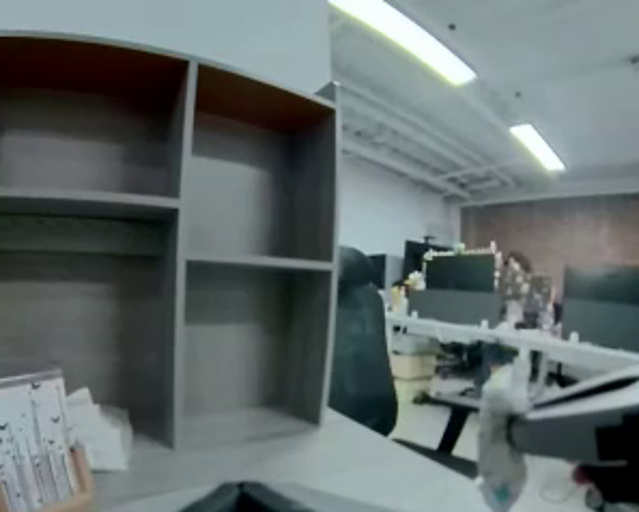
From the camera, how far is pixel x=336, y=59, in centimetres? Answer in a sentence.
The estimated depth of pixel x=336, y=59 from the camera is 255.7 centimetres.
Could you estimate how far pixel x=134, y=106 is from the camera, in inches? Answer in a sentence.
Pixel x=134, y=106 is at a depth of 18.3 inches.
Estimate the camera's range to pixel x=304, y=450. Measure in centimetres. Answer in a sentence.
In camera coordinates, pixel x=304, y=450 has a depth of 41.1 centimetres.
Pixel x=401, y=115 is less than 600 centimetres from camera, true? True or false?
true
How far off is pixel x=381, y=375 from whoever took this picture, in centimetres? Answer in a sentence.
From the viewpoint of this photo, pixel x=381, y=375 is 108.3 centimetres away.
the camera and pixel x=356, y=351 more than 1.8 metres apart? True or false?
false
